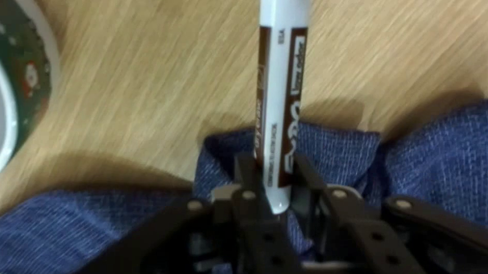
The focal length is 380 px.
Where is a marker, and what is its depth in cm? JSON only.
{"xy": [281, 73], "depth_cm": 13.4}
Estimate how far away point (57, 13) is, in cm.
23.4
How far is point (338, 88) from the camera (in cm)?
25.3
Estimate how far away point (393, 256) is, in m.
0.090
